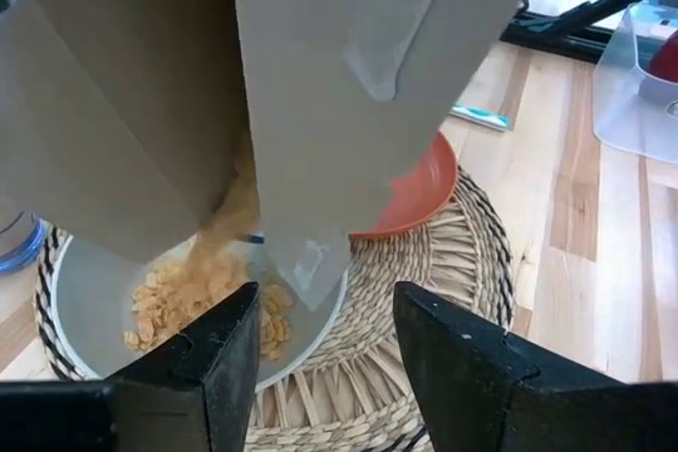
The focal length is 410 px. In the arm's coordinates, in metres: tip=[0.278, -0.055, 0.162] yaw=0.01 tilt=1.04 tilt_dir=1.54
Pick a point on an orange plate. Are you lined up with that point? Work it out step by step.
Orange plate: at (426, 186)
Spot straight below the gripper: (289, 445)
Error right in the image ~ 0.120 m
Error up in the image ~ 0.206 m
Image right, in the arm's axes = (cos(yaw), sin(yaw)) = (cos(0.01), sin(0.01)) = (1.000, 0.010)
Image up, in the arm's axes = (-sin(yaw), cos(yaw)) = (-0.010, 1.000)
Move = error right * image right + error up * image up = 0.120 * (1.000, 0.010) + 0.206 * (-0.010, 1.000) = (0.118, 0.207) m
Goal = tip + move = (0.278, -0.055) + (0.118, 0.207) = (0.396, 0.152) m
Length of the move = sqrt(0.118**2 + 0.207**2) = 0.238 m
Lined up (within 0.02 m)? 0.238 >= 0.02, so no
